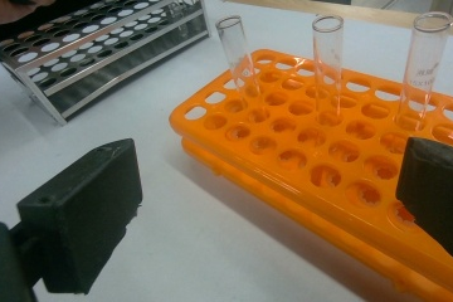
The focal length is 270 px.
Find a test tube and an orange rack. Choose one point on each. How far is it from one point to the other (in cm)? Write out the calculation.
Test tube: at (433, 23), depth ≈ 12.3 cm
Orange rack: at (316, 167), depth ≈ 16.0 cm
Gap across the image ≈ 8.1 cm
Depth gap = 16.0 - 12.3 = 3.7 cm
Straight-line distance = sqrt(gap across the image^2 + depth gap^2) = sqrt(8.1^2 + 3.7^2) = 8.9 cm
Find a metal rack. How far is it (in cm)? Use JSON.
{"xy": [69, 58], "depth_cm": 30.8}
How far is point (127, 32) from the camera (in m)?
0.346
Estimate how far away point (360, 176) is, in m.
0.150
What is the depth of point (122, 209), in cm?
7.6
